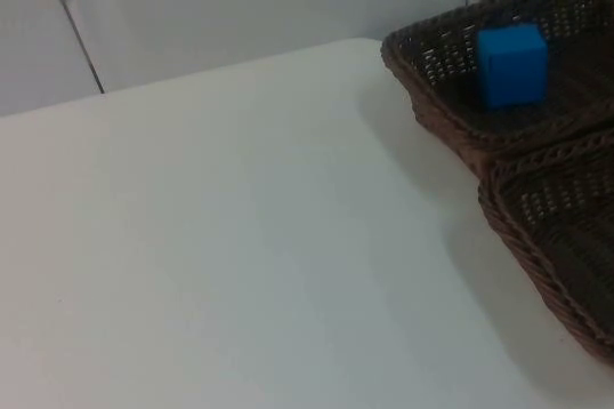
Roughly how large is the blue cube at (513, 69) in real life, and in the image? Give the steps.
Real span ≈ 6.6 cm
Opposite edges: (508, 28), (518, 105)
Span in the image = √((518 - 508)² + (105 - 28)²) = 78 px
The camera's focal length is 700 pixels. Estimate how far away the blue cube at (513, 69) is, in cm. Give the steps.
Depth = focal length · real span / span in the image = 700 · 6.6 / 78 = 59.2 cm
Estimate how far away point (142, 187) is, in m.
0.622
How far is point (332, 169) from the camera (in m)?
0.618
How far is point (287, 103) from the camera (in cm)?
69.1
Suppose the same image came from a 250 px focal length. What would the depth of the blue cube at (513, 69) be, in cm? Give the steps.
Depth = focal length · real span / span in the image = 250 · 6.6 / 78 = 21.2 cm
